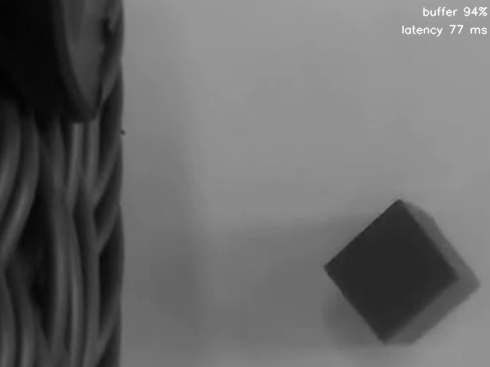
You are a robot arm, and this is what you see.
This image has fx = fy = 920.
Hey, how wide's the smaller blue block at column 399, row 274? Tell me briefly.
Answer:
Looks like 3.4 cm.
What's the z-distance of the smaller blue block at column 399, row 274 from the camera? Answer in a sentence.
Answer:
I'd estimate 26.4 cm.
